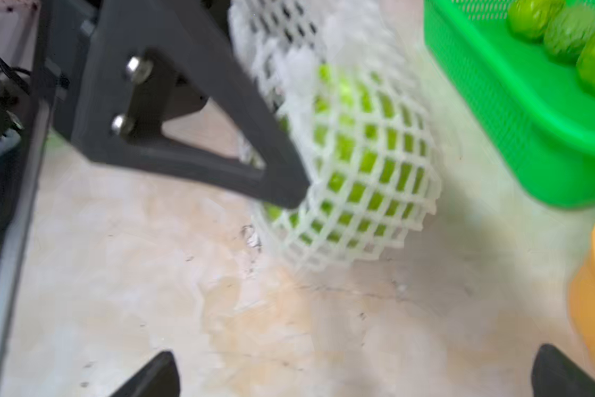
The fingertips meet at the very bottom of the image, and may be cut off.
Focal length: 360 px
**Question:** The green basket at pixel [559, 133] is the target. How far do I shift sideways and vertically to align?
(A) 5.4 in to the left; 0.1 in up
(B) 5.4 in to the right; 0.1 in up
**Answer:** B

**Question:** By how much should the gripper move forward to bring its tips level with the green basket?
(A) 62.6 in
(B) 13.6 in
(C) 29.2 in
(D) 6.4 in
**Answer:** D

